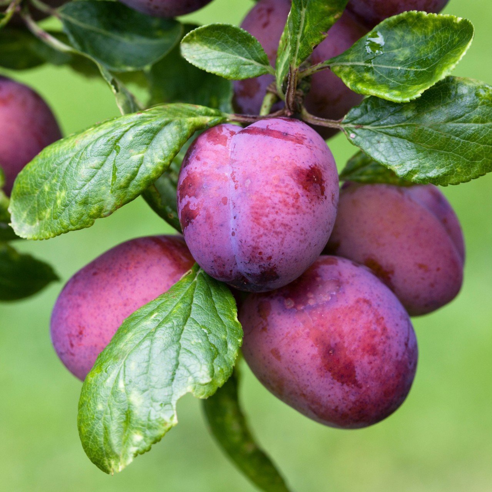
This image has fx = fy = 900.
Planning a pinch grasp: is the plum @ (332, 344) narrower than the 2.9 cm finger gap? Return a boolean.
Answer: false
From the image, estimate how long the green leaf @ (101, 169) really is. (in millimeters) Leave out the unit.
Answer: 57
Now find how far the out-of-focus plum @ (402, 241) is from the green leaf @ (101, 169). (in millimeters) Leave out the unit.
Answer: 105
